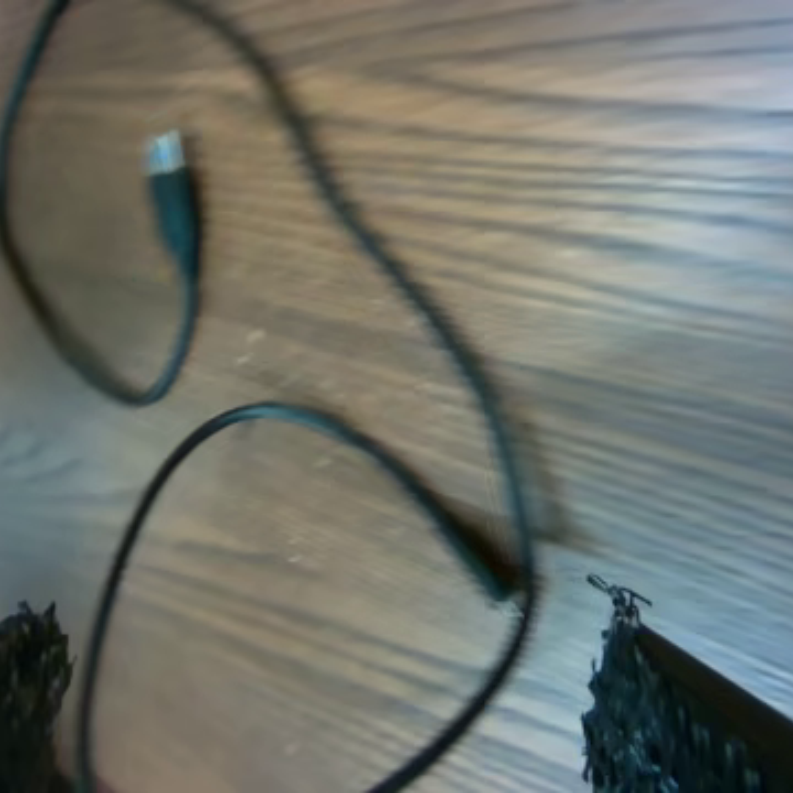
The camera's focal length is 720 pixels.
**Tell me the sideways offset of the silver-tipped plug near (164, 146) relative to the end effector. Measure in centimeters.**
6.2cm left

**What forward distance along the tool axis separates the fingertips from the silver-tipped plug near (164, 146) in centimeters?**
around 19.3cm

**How far is the silver-tipped plug near (164, 146) displaced vertically from the end effector's aim, in the end effector frame in centimeters?**
4.6cm up

